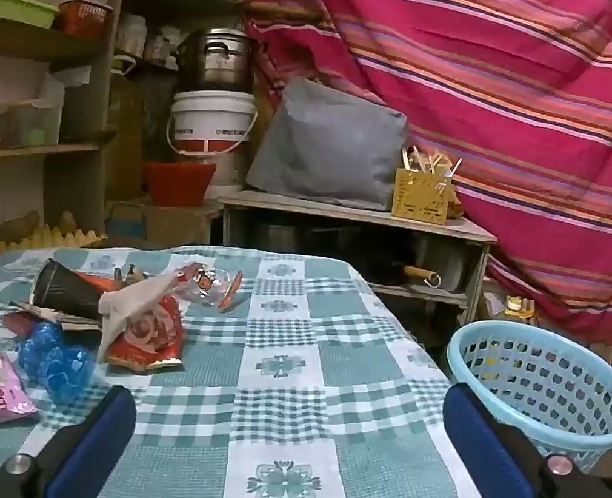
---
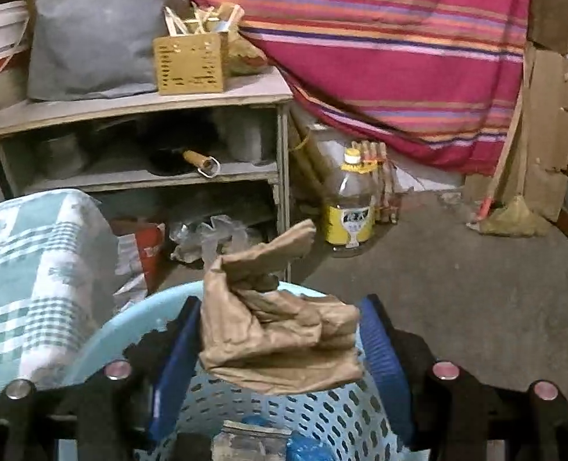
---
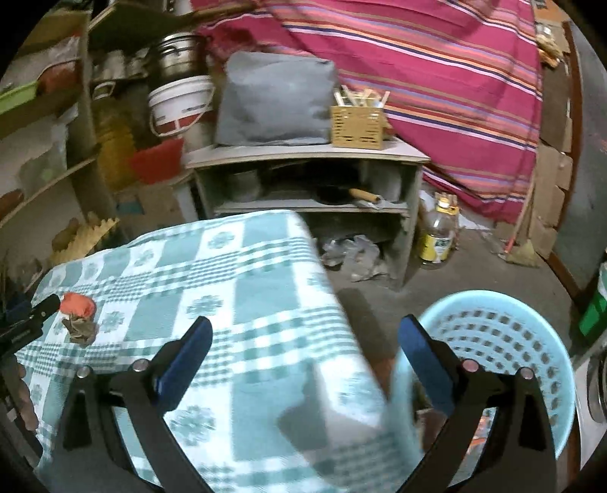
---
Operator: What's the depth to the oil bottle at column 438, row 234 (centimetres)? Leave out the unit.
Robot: 91.7
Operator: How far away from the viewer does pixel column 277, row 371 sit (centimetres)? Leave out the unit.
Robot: 19.8
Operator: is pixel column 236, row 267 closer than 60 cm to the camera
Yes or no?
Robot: yes
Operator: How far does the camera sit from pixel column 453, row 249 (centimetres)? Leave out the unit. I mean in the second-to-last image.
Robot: 115.9
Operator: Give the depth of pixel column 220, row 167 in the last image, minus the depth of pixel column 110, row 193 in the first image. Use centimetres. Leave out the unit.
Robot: -20.8
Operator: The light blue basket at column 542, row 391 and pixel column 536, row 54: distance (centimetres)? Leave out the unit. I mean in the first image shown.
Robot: 125.7
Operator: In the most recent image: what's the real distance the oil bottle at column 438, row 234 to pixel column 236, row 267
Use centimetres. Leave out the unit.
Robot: 91.3
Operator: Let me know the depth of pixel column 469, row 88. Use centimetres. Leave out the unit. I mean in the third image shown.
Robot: 67.5
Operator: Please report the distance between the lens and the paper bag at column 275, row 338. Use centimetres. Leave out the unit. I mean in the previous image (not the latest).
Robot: 9.2
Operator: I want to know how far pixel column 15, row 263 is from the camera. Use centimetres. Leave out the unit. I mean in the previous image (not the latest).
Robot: 33.9
